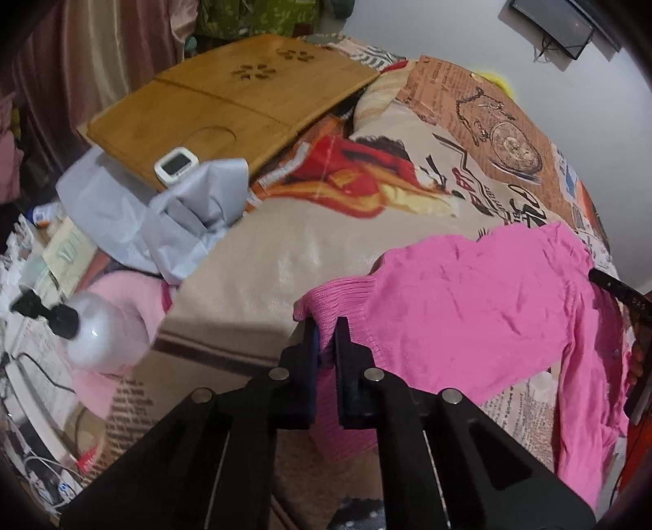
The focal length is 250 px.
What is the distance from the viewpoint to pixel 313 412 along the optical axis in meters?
0.063

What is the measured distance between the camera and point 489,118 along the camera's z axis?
14.66 inches

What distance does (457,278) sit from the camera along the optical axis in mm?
140

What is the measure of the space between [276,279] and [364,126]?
0.223 metres

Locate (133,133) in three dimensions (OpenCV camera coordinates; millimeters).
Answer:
(-265, -177, 231)

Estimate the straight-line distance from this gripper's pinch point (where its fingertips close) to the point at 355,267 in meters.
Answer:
0.036

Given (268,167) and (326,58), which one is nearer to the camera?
(268,167)

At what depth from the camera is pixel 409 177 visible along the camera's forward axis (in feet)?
0.606

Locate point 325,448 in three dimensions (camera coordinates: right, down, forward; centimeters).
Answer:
(0.0, 8.2, 8.9)

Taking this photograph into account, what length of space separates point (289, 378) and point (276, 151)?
0.263 meters

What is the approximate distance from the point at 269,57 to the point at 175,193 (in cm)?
40.5

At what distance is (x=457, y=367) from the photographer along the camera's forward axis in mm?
119

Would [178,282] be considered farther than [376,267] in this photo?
Yes

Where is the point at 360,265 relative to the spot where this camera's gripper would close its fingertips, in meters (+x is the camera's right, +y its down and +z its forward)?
(0.018, -0.034, 0.003)

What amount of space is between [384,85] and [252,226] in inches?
17.05

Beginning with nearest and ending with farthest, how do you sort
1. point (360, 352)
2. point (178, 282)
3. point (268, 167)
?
1. point (360, 352)
2. point (178, 282)
3. point (268, 167)

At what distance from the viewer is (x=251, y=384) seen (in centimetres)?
6.9

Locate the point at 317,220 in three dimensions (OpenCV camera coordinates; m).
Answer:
(-0.005, -0.024, 0.142)

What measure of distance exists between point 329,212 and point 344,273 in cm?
3.8

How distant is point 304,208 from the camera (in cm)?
14.6

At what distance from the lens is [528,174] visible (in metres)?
0.336

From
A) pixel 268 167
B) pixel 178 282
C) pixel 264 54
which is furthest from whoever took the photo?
pixel 264 54

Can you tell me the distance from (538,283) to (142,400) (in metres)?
0.289

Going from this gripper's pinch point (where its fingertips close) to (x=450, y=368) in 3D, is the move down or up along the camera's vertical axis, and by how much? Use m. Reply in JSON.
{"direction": "down", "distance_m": 0.024}

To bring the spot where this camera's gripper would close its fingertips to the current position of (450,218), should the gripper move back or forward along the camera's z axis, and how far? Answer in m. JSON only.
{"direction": "forward", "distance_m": 0.031}

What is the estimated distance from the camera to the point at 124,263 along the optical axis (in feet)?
0.791
